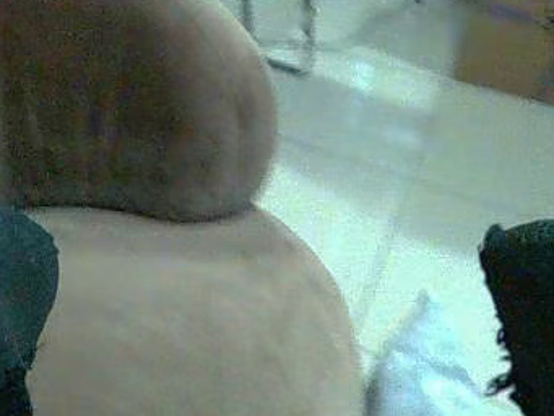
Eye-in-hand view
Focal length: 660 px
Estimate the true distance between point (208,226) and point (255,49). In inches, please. Close to 8.1 inches.
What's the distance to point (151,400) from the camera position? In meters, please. Looks like 0.543 meters.
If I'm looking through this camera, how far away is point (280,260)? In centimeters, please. It's 73.3 centimeters away.
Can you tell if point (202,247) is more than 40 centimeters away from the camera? yep
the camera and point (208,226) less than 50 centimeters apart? nope
